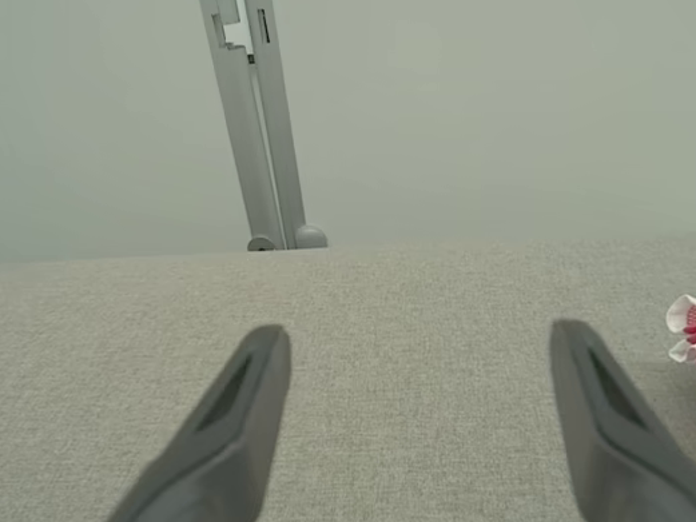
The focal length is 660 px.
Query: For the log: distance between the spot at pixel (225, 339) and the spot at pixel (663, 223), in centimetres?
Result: 61.6 cm or so.
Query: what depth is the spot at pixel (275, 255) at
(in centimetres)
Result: About 51.9 cm from the camera.
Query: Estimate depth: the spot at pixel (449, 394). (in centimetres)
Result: The camera is 33.8 cm from the spot at pixel (449, 394).
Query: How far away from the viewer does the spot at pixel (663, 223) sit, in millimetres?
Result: That's 796 mm.
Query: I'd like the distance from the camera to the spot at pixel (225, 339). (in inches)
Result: Roughly 15.9 in.
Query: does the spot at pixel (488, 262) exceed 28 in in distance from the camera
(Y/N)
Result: N
